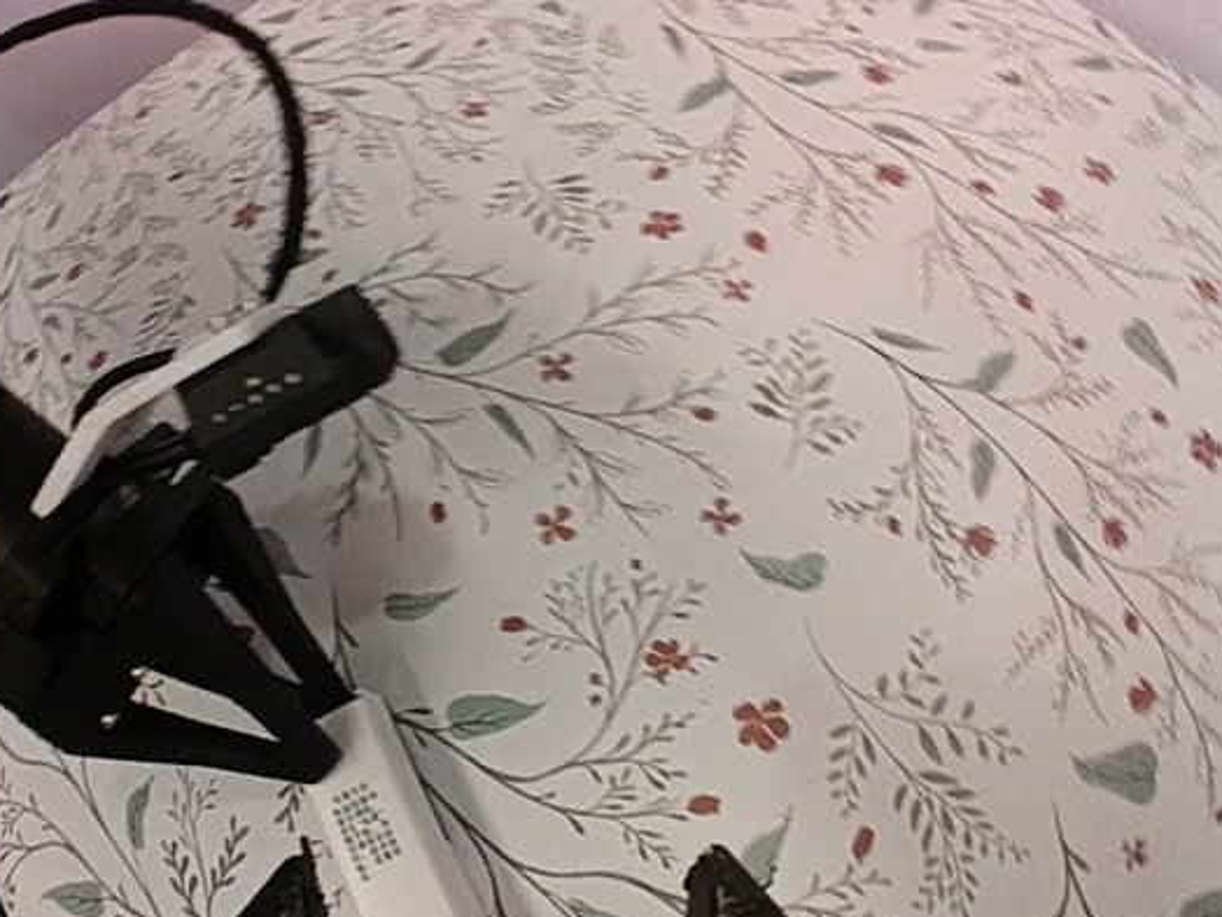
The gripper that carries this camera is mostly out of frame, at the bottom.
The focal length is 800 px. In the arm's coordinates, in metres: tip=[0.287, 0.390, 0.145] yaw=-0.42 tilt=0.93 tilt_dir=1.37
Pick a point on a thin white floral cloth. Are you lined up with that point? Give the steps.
Thin white floral cloth: pixel (777, 514)
Where the gripper would land if it went straight down: (636, 857)
Gap right in the picture ~ 0.054 m
Gap up in the picture ~ 0.103 m
Picture right, in the arm's axes = (cos(yaw), sin(yaw)) = (cos(-0.42), sin(-0.42)) = (0.913, -0.408)
Picture up, in the arm's axes = (-sin(yaw), cos(yaw)) = (0.408, 0.913)
Move = gap right * picture right + gap up * picture up = 0.054 * (0.913, -0.408) + 0.103 * (0.408, 0.913) = (0.091, 0.072) m
Target = tip + move = (0.287, 0.390) + (0.091, 0.072) = (0.378, 0.462) m
Distance to move = sqrt(0.091**2 + 0.072**2) = 0.116 m
Lined up (within 0.02 m)? 0.116 >= 0.02, so no
